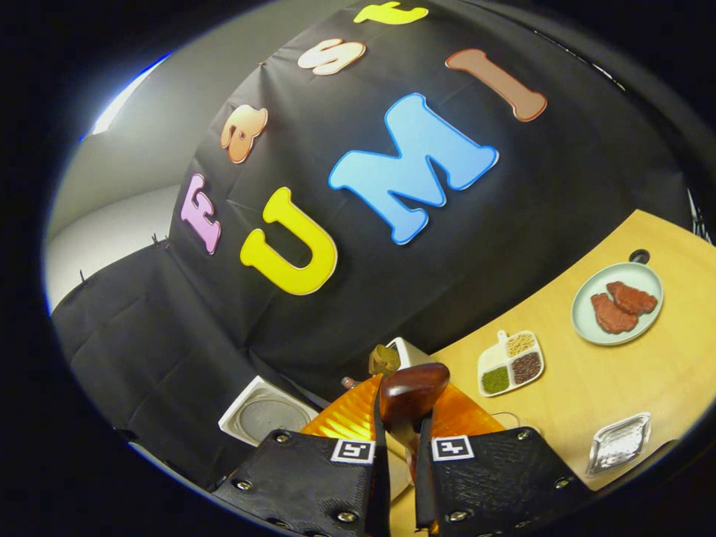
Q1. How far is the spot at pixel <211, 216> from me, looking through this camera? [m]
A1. 0.77 metres

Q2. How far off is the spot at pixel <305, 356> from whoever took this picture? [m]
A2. 0.80 metres

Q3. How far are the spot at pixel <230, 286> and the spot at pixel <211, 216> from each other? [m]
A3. 0.31 metres

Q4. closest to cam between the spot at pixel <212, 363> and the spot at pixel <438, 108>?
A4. The spot at pixel <438, 108>

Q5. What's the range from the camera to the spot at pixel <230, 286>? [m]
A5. 0.83 metres

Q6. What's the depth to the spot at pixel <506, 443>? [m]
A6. 0.05 metres

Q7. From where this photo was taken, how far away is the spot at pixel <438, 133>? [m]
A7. 0.44 metres

